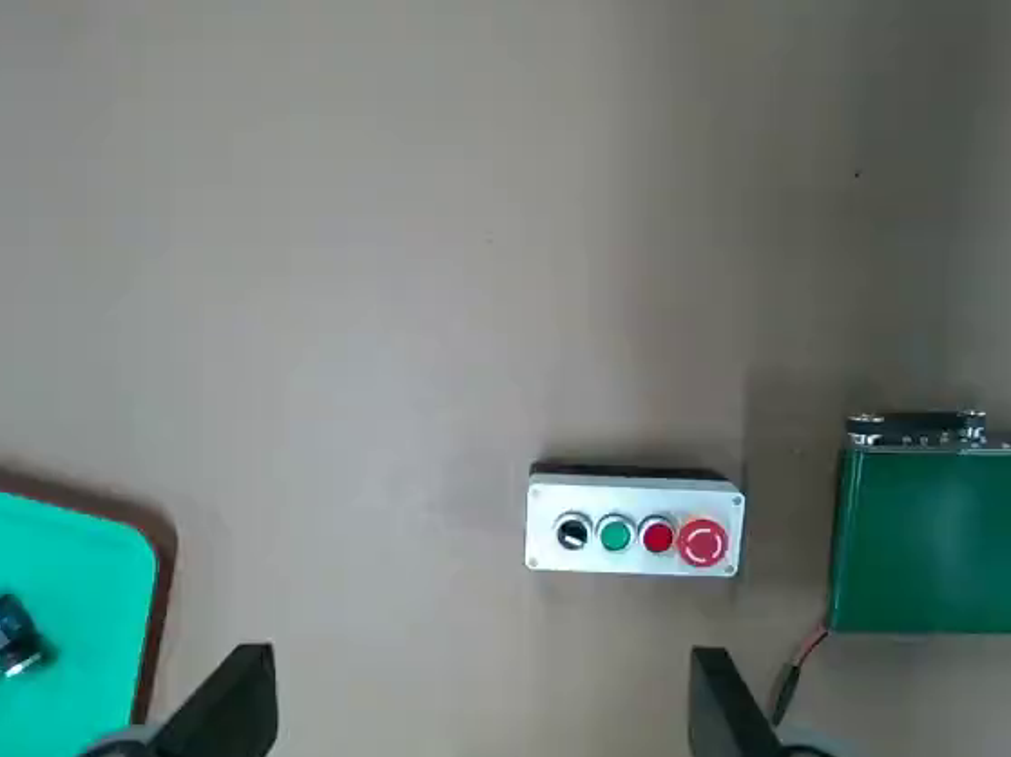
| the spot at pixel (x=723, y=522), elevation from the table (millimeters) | 67 |
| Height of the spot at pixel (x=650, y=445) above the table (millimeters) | 0 |
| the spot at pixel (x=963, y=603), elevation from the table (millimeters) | 67 |
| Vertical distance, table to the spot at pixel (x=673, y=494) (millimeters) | 64 |
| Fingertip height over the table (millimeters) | 452 |
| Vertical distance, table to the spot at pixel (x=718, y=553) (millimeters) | 82 |
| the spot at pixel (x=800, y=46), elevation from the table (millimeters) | 0 |
